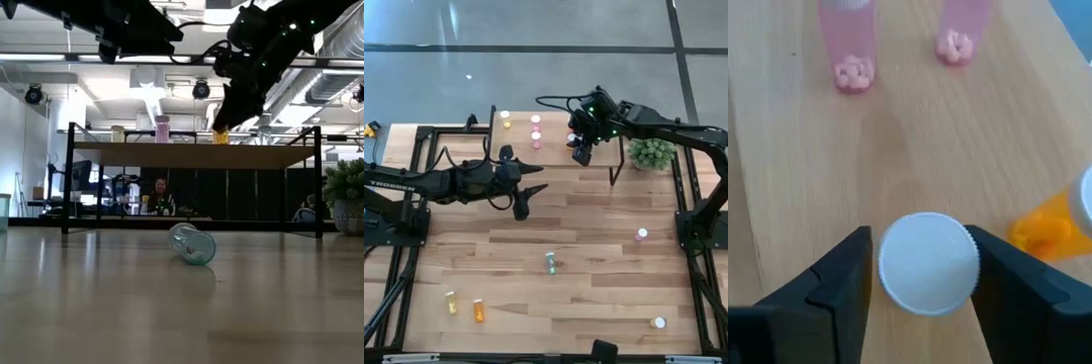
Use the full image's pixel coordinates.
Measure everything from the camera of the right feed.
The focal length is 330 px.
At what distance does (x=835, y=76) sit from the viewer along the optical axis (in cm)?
16.9

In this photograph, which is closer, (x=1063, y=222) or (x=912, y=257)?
(x=912, y=257)

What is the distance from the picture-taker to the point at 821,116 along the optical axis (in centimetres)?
16.5

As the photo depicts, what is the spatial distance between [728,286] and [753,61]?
0.630 feet

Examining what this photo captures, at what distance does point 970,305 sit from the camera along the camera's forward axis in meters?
0.141

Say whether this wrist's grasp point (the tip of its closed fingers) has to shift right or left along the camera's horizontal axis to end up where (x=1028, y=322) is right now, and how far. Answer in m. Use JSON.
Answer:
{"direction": "right", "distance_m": 0.020}

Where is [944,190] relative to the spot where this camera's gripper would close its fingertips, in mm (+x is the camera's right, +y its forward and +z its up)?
(12, 49, 15)

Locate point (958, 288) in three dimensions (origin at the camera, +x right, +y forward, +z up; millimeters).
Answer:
(12, 82, -27)

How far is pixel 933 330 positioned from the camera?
13.6 cm

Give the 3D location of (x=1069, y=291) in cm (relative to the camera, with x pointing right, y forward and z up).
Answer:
(3.1, 6.5, -2.1)

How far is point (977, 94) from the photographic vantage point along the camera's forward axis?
0.180m

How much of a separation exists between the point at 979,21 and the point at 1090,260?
12.4 cm

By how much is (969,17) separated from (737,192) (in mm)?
249

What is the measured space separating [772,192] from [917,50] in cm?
11.2

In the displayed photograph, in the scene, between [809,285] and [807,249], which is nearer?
[809,285]

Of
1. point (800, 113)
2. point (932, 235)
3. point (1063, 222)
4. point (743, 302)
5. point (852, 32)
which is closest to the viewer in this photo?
point (932, 235)

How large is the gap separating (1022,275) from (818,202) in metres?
0.103

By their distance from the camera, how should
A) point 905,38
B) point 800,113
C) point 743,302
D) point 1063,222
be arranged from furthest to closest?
1. point 743,302
2. point 905,38
3. point 800,113
4. point 1063,222

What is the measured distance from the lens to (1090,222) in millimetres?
96

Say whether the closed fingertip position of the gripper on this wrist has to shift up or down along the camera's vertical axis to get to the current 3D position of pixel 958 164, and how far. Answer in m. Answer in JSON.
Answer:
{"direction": "up", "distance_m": 0.028}

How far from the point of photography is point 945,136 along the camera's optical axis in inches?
6.66

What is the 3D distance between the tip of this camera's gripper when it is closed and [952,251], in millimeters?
25

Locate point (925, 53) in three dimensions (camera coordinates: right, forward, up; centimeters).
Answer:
(0.9, 18.6, 7.3)

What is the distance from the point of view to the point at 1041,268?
0.246 feet

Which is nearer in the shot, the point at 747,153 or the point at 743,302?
the point at 747,153

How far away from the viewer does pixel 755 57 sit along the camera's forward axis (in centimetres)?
17.4

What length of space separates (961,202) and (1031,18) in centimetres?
12.9
